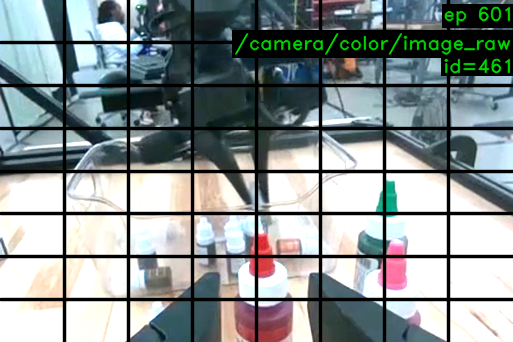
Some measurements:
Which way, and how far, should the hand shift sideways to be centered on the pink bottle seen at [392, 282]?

Around 2.9 inches right.

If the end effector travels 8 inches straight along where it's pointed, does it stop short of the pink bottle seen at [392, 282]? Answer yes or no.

No

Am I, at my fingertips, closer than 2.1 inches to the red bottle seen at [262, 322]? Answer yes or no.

No

